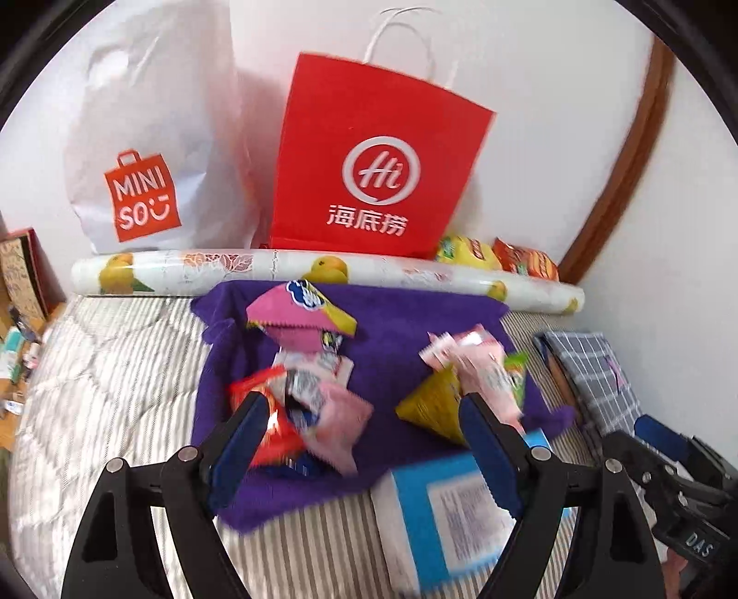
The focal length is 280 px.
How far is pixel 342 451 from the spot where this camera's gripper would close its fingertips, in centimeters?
8.7

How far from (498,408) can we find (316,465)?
15.2 centimetres

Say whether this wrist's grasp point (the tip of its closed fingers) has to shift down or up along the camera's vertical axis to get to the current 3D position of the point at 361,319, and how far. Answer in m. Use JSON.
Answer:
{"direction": "up", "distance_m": 0.036}

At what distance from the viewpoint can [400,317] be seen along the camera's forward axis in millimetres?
339

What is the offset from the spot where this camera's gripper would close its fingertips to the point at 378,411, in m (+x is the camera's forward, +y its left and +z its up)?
(0.119, -0.013, -0.049)

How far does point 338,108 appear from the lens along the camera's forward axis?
220 mm

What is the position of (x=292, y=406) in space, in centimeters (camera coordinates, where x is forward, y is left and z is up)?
(21.1, 5.7, -6.8)

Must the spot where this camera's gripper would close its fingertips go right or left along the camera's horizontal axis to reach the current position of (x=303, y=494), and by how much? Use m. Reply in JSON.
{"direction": "left", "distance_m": 0.040}

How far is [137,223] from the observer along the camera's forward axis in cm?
22.0

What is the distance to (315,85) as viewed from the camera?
19.7 centimetres

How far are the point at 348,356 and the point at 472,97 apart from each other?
1.364 feet

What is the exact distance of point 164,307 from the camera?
0.873ft

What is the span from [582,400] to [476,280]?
235 mm

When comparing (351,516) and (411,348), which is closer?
(351,516)

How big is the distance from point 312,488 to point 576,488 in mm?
155

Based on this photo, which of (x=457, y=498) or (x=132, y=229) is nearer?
(x=457, y=498)

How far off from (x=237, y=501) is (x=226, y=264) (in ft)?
0.727

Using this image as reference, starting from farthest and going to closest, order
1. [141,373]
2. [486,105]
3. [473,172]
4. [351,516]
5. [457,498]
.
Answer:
[473,172], [486,105], [141,373], [351,516], [457,498]

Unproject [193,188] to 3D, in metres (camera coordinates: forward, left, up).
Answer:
(0.221, 0.170, 0.131)

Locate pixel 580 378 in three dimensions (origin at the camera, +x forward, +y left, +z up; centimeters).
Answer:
(30.7, -30.4, -8.1)

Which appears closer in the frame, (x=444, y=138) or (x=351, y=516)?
(x=351, y=516)

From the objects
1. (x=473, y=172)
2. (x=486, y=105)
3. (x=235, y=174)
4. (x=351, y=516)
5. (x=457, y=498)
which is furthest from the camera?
(x=473, y=172)

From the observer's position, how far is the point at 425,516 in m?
0.141

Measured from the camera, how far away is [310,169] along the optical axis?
26.7cm

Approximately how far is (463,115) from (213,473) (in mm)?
356

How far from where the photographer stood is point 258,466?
0.168 meters

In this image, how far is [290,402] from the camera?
0.212 metres
